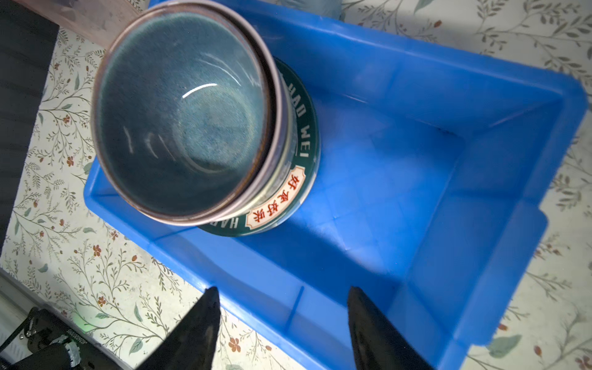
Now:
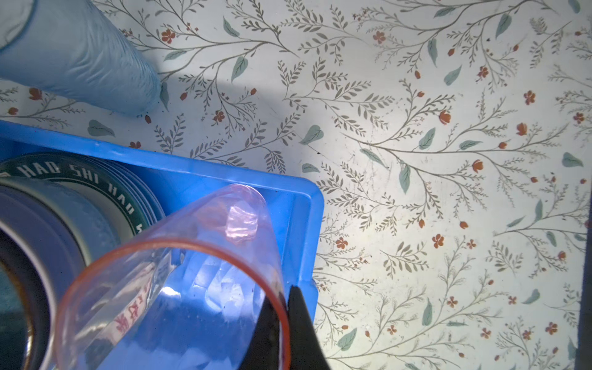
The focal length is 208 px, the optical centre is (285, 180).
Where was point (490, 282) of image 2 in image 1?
out of view
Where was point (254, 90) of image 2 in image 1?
[439, 22]
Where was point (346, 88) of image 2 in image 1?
[574, 22]
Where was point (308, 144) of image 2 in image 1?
hidden
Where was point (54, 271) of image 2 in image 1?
[285, 102]
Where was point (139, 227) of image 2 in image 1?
[304, 129]
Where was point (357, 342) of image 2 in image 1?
[516, 354]
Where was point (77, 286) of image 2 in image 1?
moved
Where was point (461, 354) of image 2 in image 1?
out of view
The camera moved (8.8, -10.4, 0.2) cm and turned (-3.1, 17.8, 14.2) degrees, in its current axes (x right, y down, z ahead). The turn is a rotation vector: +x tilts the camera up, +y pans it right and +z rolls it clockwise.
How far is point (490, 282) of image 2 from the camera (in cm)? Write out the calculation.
In image 1: out of view, so can't triangulate
Depth by eye ≈ 27.5 cm
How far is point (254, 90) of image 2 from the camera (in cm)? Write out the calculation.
In image 1: (439, 22)
Lens distortion: small, but non-square pixels can throw off triangulation
Depth by eye ≈ 25.6 cm
